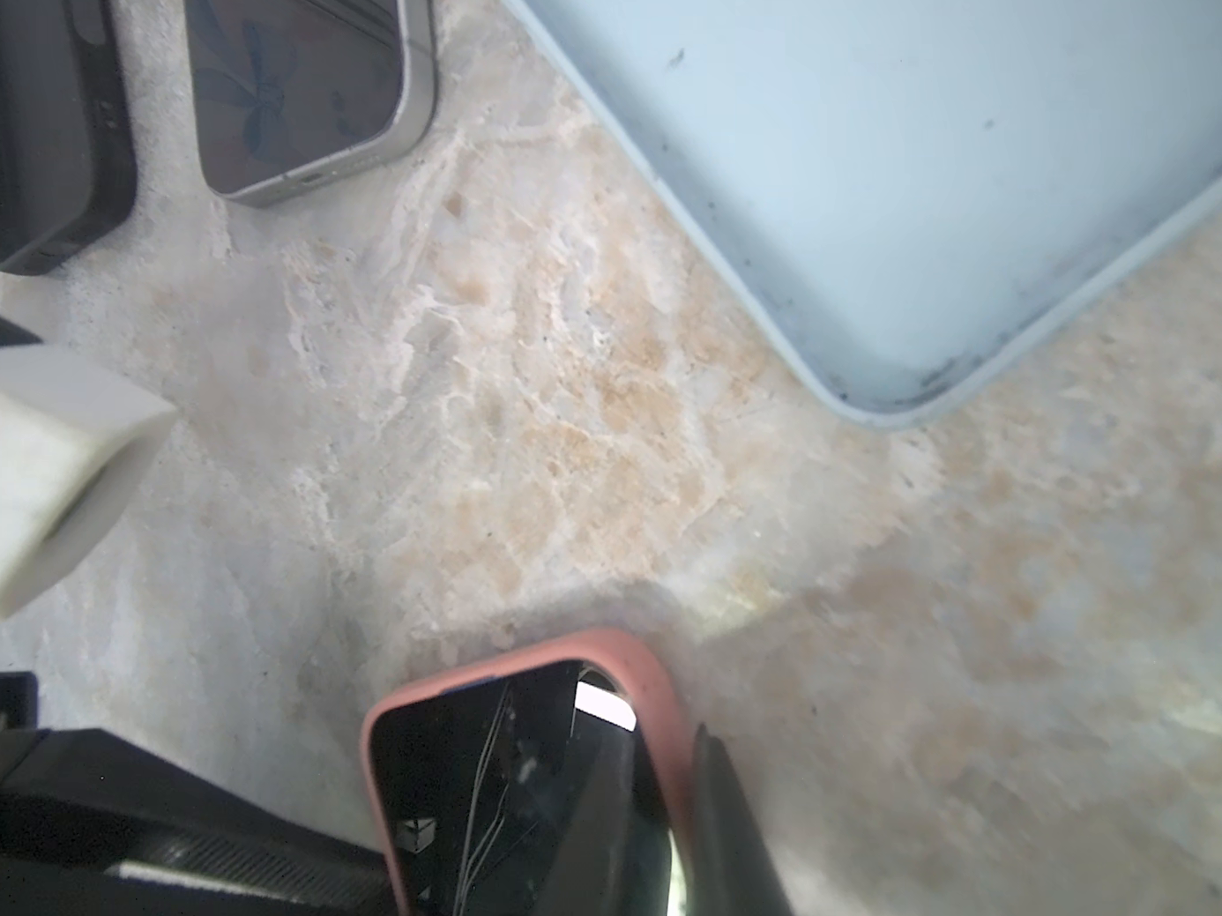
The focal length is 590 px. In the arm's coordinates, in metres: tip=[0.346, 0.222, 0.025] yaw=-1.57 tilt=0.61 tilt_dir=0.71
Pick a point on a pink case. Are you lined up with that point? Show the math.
Pink case: pixel (610, 650)
Spot straight below the gripper: (667, 757)
Offset right in the picture ≈ -0.012 m
Offset up in the picture ≈ 0.014 m
Picture right, in the arm's axes = (cos(yaw), sin(yaw)) = (cos(-1.57), sin(-1.57)) = (0.001, -1.000)
Picture up, in the arm's axes = (-sin(yaw), cos(yaw)) = (1.000, 0.001)
Move = offset right × picture right + offset up × picture up = -0.012 × (0.001, -1.000) + 0.014 × (1.000, 0.001) = (0.014, 0.012) m
New position = tip + move = (0.346, 0.222) + (0.014, 0.012) = (0.360, 0.234) m
Distance to move = √(0.014² + 0.012²) = 0.018 m
Lined up (within 0.02 m)? 0.018 < 0.02, so yes
